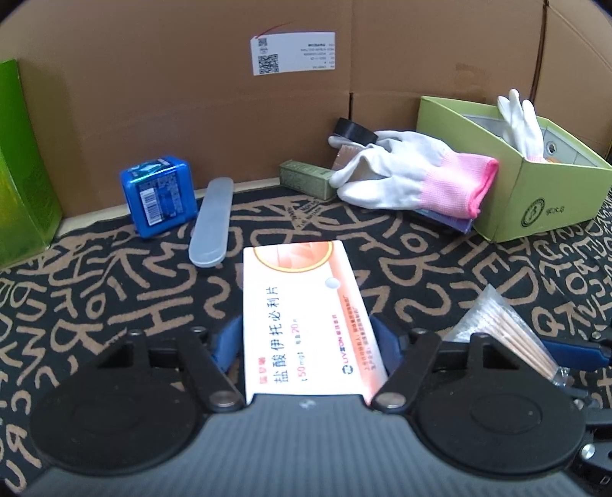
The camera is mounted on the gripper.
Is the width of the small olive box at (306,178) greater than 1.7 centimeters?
Yep.
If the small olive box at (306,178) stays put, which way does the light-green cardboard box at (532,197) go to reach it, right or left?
Left.
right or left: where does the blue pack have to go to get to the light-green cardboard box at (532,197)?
Right.
